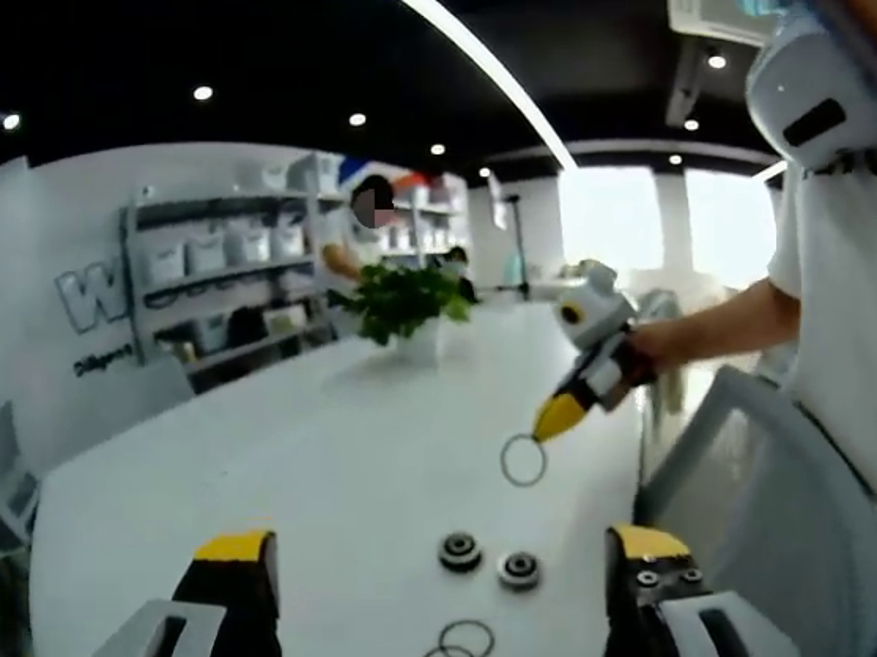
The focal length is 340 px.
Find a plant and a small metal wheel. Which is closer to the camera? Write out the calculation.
Plant: pixel (394, 301), depth ≈ 87.8 cm
Small metal wheel: pixel (460, 553), depth ≈ 28.8 cm
Compare the depths: 28.8 < 87.8
Closer to the camera: small metal wheel
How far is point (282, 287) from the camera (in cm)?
277.1
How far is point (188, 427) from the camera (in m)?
0.681
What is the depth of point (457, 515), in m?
0.366
